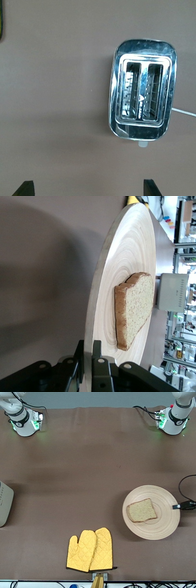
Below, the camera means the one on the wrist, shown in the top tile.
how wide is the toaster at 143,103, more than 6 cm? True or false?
True.
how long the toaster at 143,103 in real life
24.5 cm.
